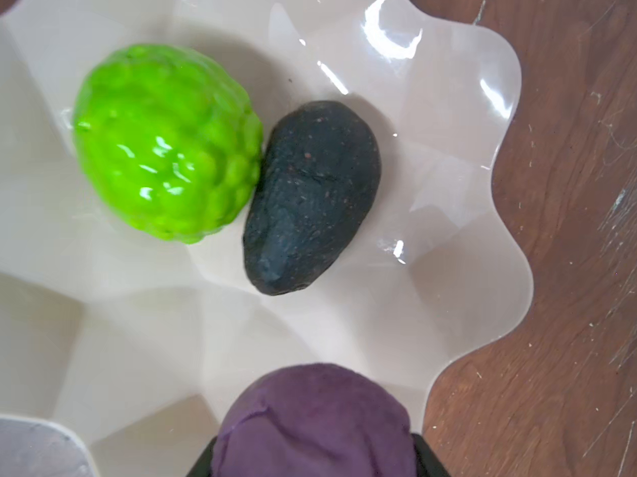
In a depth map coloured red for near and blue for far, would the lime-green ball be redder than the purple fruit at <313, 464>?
No
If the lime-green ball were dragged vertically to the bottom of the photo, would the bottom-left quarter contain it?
Yes
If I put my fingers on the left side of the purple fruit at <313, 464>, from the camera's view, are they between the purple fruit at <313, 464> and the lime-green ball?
Yes
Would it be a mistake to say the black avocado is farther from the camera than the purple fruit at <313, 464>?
No
